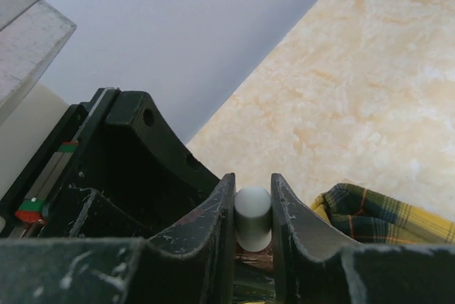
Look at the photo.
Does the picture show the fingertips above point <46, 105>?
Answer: No.
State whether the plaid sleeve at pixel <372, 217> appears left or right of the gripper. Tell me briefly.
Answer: The plaid sleeve at pixel <372, 217>? right.
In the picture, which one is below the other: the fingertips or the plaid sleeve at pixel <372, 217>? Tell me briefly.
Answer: The plaid sleeve at pixel <372, 217> appears below the fingertips in the picture.
